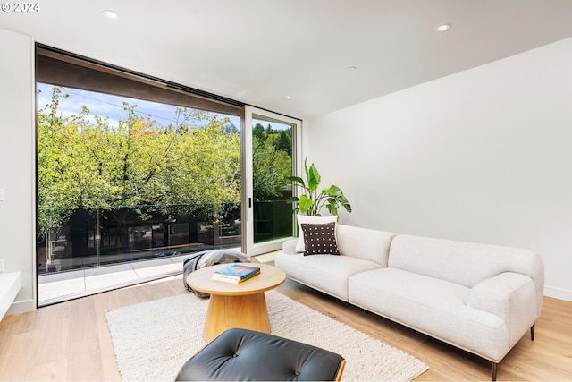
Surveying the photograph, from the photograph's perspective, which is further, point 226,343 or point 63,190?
point 63,190

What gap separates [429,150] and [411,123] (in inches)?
19.4

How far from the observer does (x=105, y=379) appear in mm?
1650

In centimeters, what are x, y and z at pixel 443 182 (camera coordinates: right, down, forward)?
(212, -11, 368)

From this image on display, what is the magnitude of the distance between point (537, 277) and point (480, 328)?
763mm

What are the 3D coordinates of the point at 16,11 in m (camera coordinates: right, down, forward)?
(-2.19, -1.46, 2.23)

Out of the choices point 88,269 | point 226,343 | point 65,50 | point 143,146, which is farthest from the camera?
point 143,146

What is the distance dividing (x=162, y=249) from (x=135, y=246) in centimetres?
42

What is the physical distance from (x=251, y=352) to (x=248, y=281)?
86 cm

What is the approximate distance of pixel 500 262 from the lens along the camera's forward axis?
2096mm

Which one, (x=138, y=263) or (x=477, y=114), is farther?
(x=138, y=263)

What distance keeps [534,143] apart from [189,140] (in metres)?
5.48

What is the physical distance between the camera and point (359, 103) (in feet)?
15.4

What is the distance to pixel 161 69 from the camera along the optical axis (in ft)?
10.8

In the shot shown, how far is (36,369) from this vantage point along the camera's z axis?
1.74 m

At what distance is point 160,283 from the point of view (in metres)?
3.43

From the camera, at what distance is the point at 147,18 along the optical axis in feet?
7.54

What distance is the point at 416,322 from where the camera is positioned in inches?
77.3

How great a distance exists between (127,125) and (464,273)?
5.54 m

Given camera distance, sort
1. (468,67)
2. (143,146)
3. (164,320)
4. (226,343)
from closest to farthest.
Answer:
(226,343)
(164,320)
(468,67)
(143,146)

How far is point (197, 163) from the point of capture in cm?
578

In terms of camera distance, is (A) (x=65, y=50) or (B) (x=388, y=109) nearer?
(A) (x=65, y=50)

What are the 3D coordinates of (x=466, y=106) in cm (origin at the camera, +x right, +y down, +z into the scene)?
(228, -106, 344)
